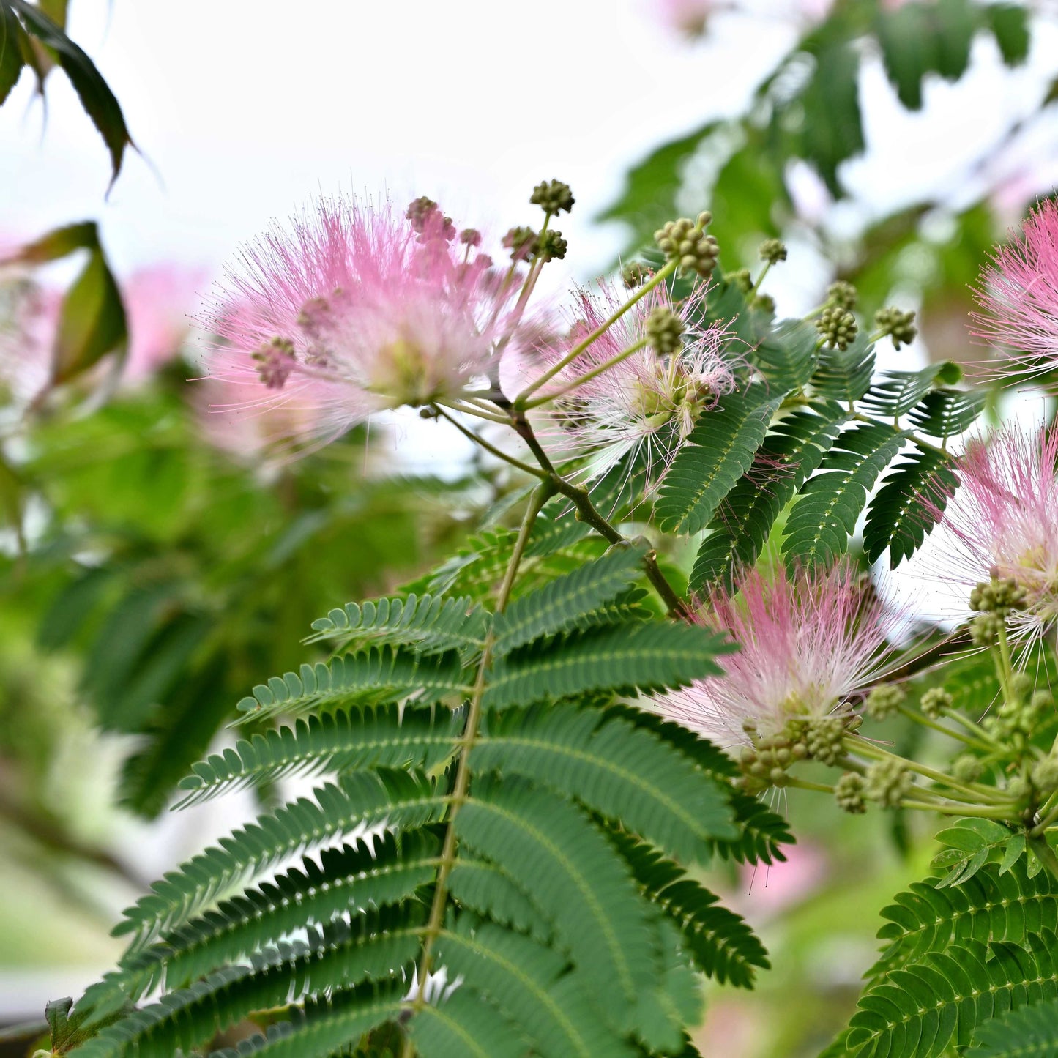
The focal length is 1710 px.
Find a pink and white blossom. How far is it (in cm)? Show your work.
Position in the image: (359, 314)
Edges: (211, 327), (509, 299)
Span in pixels = sqrt((509 - 211)^2 + (327 - 299)^2) = 299 px
Actual span ≈ 6.1 cm
Distance from the camera = focal length * actual span / span in pixels = 1710 * 6.1 / 299 = 34.9 cm
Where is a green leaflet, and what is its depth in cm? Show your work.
Position in the image: (275, 913)
Edges: (85, 999), (437, 843)
Span in pixels = sqrt((437 - 85)^2 + (999 - 843)^2) = 385 px
Actual span ≈ 7.4 cm
Distance from the camera = focal length * actual span / span in pixels = 1710 * 7.4 / 385 = 32.9 cm
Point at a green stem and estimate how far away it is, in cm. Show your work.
Position in the image: (463, 768)
Edges: (403, 1052), (547, 480)
Span in pixels = sqrt((547 - 403)^2 + (1052 - 480)^2) = 590 px
Actual span ≈ 11.5 cm
Distance from the camera = focal length * actual span / span in pixels = 1710 * 11.5 / 590 = 33.3 cm
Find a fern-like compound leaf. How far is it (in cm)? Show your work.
Position in the image: (282, 841)
Edges: (116, 927), (425, 775)
Span in pixels = sqrt((425 - 116)^2 + (927 - 775)^2) = 344 px
Actual span ≈ 6.7 cm
Distance from the camera = focal length * actual span / span in pixels = 1710 * 6.7 / 344 = 33.3 cm
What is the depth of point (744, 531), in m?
0.368
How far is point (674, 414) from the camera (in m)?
0.382
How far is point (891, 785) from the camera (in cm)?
32.4
